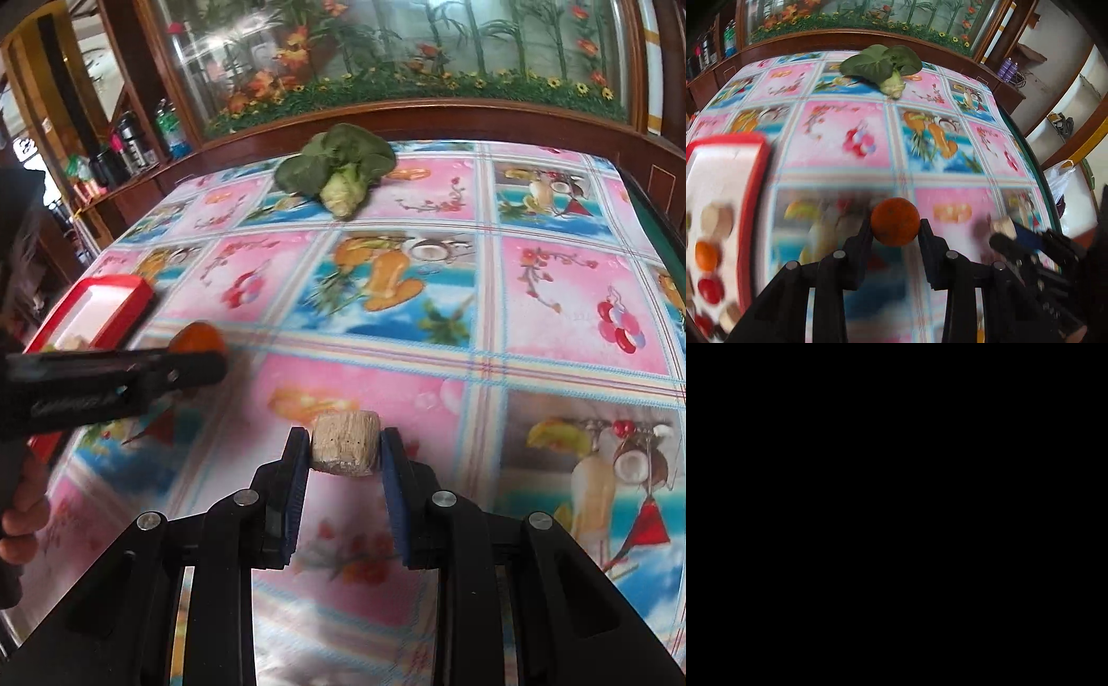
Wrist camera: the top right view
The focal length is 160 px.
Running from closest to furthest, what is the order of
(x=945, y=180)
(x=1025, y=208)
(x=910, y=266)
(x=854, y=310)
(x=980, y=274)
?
(x=980, y=274)
(x=854, y=310)
(x=910, y=266)
(x=945, y=180)
(x=1025, y=208)

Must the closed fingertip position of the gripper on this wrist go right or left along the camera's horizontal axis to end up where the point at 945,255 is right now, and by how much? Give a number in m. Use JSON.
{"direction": "right", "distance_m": 0.027}

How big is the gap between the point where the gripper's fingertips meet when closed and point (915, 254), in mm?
38

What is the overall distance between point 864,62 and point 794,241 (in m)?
0.274

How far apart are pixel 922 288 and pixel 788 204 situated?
0.147 meters

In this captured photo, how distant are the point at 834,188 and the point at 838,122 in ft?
0.313

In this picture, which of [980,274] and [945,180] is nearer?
[980,274]

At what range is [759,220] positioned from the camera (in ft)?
0.368

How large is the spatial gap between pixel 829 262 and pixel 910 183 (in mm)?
121

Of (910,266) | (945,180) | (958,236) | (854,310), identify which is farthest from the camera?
(945,180)

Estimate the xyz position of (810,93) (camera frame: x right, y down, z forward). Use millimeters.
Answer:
(-137, -145, 212)

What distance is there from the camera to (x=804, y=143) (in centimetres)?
16.5

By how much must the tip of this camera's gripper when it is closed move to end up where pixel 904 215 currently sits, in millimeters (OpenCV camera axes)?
(7, -13, -25)

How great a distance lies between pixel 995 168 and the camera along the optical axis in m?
0.230

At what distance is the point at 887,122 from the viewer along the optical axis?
214 mm

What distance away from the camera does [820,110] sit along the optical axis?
0.196 meters

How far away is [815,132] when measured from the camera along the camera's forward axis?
0.577 ft

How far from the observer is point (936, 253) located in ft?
0.268

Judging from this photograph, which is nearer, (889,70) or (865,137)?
(865,137)

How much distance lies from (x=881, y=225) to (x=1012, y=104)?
162.7cm

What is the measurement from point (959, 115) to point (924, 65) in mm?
175

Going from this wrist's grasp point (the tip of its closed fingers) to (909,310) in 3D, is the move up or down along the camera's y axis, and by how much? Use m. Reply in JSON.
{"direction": "down", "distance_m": 0.079}

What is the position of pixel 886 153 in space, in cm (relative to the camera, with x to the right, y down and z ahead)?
(-0.9, -3.2, 18.5)

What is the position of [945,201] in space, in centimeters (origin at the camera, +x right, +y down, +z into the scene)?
(5.7, 2.2, 17.3)

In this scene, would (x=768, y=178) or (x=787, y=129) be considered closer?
(x=768, y=178)

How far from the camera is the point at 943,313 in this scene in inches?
4.44

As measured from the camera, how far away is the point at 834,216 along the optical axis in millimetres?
136
